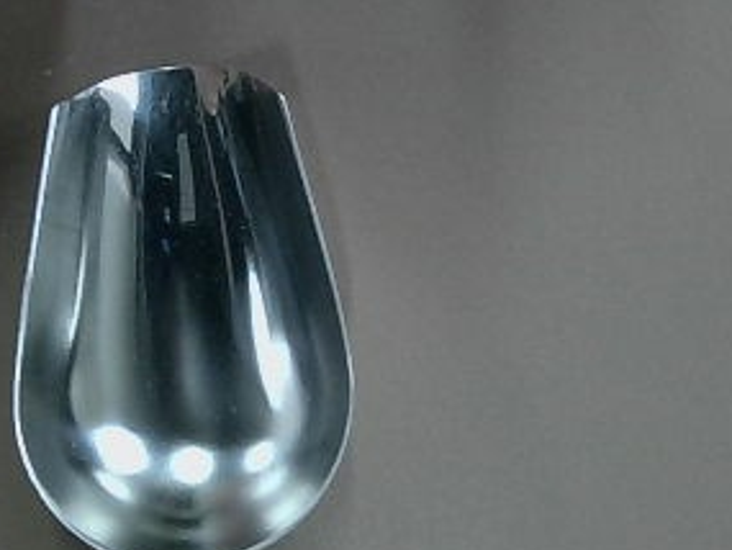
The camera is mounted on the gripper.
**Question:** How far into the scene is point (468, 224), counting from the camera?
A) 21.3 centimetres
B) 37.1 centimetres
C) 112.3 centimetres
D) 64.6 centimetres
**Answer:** B

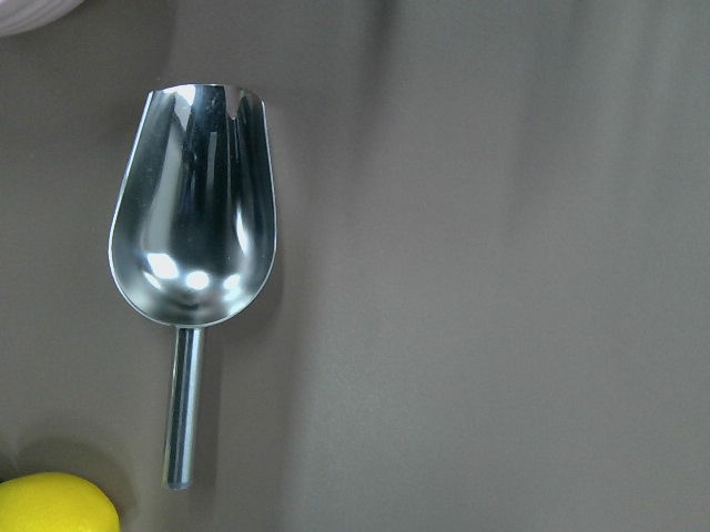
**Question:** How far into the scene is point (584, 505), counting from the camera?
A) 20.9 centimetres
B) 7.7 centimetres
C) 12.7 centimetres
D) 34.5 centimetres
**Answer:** D

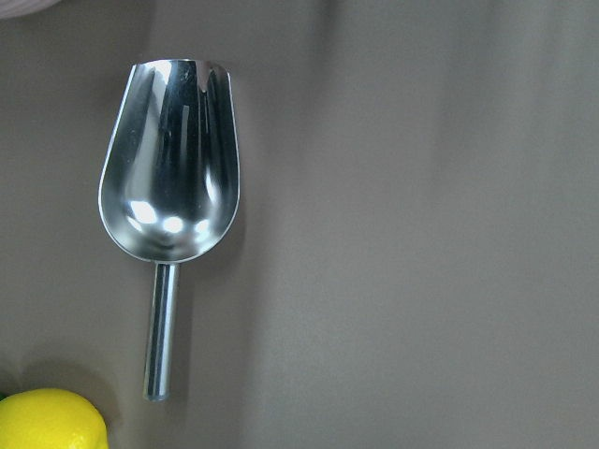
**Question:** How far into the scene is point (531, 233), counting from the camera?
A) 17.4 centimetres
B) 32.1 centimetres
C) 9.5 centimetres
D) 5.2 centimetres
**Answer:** B

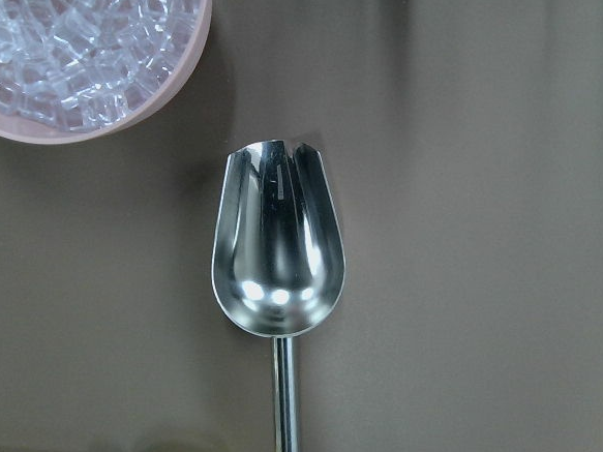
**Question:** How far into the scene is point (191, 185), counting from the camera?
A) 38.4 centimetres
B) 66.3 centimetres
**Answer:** A

